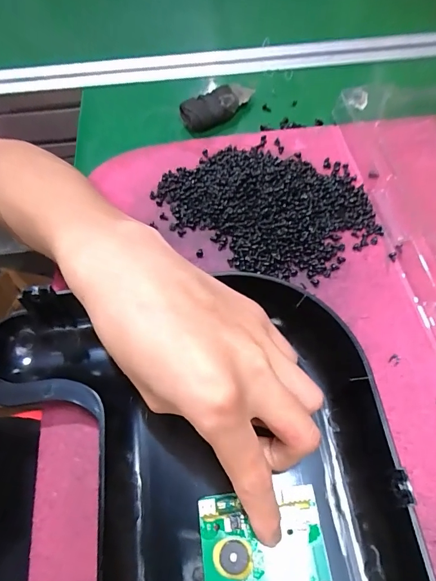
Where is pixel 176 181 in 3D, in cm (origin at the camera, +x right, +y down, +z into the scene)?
(-3.3, -8.7, 32.3)

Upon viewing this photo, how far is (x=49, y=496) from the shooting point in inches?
8.34

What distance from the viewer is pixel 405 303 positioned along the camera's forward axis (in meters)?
0.264

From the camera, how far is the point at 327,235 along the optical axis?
0.952 feet

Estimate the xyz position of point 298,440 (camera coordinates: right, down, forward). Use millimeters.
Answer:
(38, 70, 180)

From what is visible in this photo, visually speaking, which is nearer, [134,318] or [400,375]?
[134,318]

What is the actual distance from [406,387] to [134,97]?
0.365m

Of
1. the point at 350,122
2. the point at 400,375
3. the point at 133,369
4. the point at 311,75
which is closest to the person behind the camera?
the point at 133,369

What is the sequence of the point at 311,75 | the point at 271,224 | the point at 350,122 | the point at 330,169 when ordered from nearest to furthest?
the point at 271,224 → the point at 330,169 → the point at 350,122 → the point at 311,75

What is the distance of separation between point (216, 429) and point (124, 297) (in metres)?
0.070

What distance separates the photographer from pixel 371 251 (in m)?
0.284

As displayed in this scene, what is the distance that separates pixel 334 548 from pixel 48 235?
0.220 metres

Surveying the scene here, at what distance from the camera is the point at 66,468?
0.219m

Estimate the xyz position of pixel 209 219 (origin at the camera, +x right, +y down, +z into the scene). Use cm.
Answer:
(-0.6, -5.2, 29.8)

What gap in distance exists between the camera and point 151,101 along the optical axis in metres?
0.408

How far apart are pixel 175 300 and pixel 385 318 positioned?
0.151 m

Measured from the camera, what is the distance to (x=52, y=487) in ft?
0.702

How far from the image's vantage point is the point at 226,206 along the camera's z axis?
0.979 feet

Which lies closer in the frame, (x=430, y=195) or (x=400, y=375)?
(x=400, y=375)

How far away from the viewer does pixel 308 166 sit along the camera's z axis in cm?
31.5

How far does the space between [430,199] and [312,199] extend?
3.55 inches

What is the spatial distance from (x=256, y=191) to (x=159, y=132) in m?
0.139

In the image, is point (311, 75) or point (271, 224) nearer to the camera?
point (271, 224)
